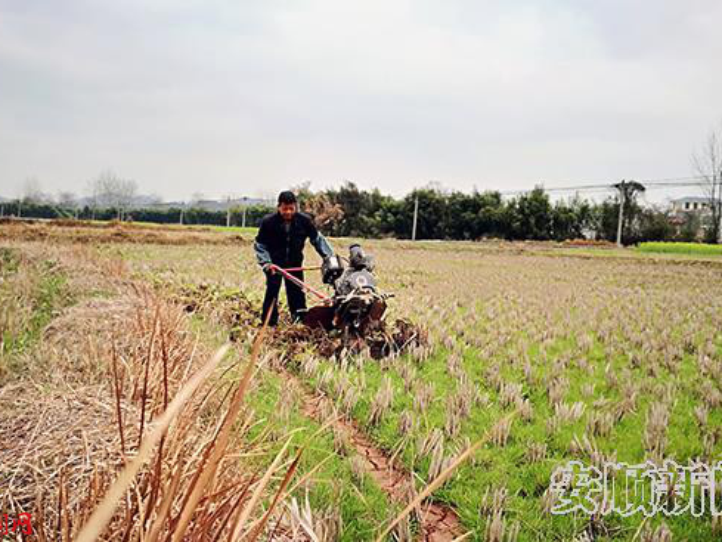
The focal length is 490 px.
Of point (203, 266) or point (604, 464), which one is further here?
point (203, 266)

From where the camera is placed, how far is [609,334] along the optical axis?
24.1 feet

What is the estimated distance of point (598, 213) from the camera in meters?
54.7

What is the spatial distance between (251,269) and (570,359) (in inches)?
426

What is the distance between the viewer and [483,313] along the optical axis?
8.89 meters

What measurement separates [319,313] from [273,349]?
28.3 inches

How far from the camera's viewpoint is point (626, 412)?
13.7ft

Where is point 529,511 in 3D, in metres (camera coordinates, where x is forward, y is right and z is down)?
(2.79, 0.95, 1.36)

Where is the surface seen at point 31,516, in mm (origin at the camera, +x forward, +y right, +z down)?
(1446, -958, 713)

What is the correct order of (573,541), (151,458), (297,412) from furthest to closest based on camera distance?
(297,412)
(573,541)
(151,458)

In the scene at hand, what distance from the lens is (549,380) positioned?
16.4 feet

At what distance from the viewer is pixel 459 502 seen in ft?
9.39

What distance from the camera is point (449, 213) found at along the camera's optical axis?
2196 inches

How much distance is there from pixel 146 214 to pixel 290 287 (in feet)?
239

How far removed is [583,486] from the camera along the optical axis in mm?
3054

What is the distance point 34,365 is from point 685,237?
57.9 metres

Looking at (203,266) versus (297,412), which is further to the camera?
(203,266)

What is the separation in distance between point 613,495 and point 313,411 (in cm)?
225

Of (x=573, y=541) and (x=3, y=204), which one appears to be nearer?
(x=573, y=541)

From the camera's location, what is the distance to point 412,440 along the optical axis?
3.51m

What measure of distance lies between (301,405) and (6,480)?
105 inches

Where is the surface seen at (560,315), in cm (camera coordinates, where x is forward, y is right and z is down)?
(889, 360, 80)

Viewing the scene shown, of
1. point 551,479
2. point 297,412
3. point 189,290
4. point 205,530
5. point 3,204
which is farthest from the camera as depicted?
point 3,204
